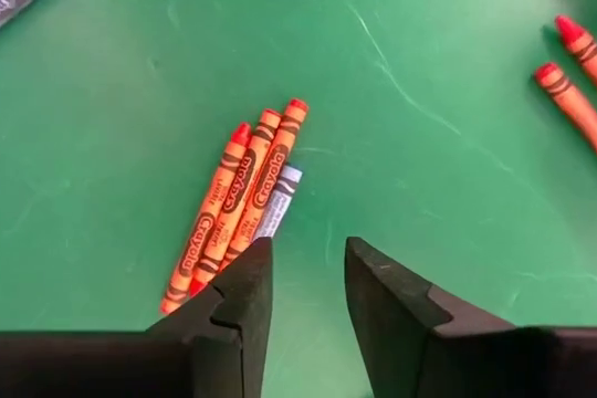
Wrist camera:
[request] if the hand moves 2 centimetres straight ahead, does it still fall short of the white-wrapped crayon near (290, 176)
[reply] Yes.
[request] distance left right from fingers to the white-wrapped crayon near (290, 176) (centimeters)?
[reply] Left by 0.7 centimetres.
